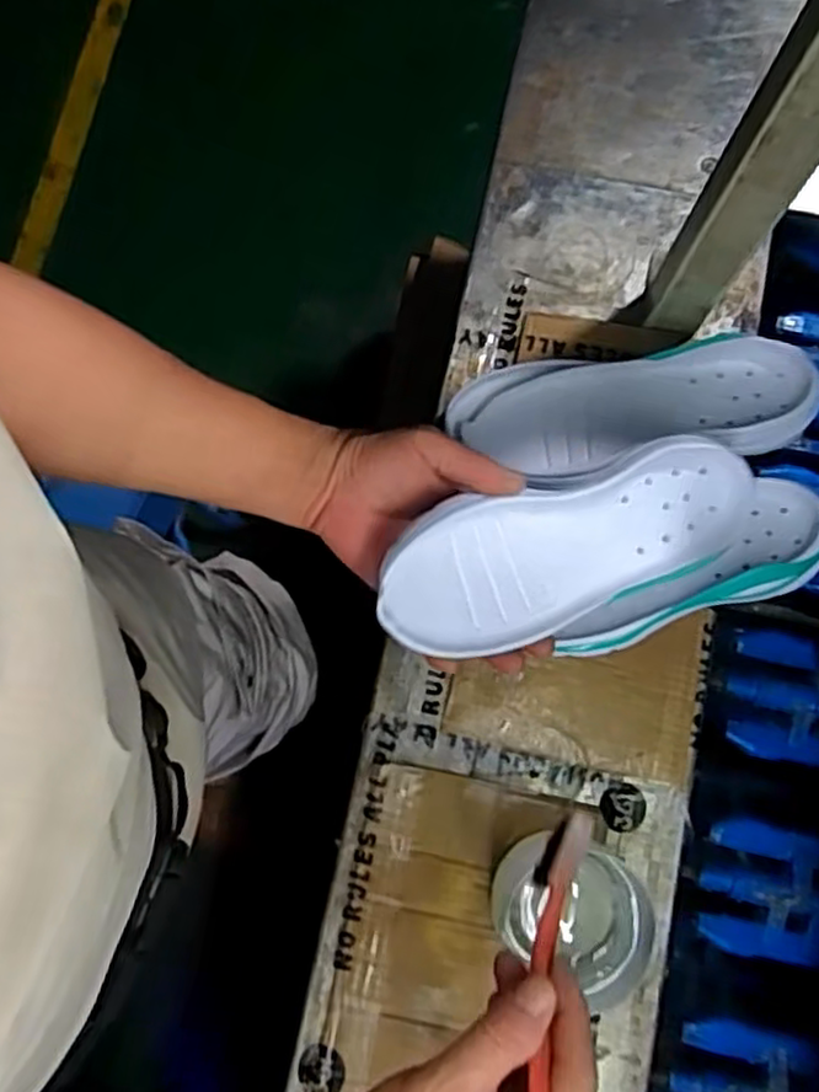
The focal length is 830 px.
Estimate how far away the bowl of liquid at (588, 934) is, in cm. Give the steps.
Endpoints: (500, 861), (645, 973)
True size: about 11.9 cm
Size in pixels = sqrt((645 - 500)^2 + (973 - 861)^2) = 183 px
Depth = focal length * true size / size in pixels = 830 * 11.9 / 183 = 54.0 cm
